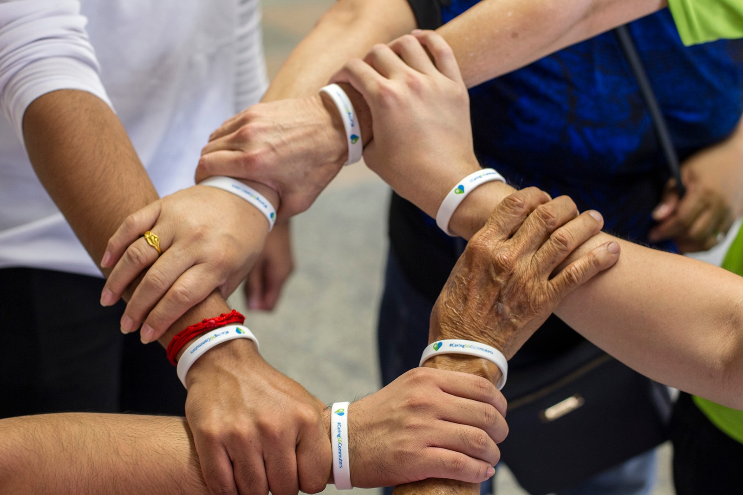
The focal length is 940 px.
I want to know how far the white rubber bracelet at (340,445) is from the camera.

26.9in

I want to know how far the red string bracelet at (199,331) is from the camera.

28.6in

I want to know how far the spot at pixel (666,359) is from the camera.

27.2in

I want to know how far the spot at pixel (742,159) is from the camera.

34.6in

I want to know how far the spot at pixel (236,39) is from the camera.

40.3in

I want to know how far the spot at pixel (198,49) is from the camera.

38.4in

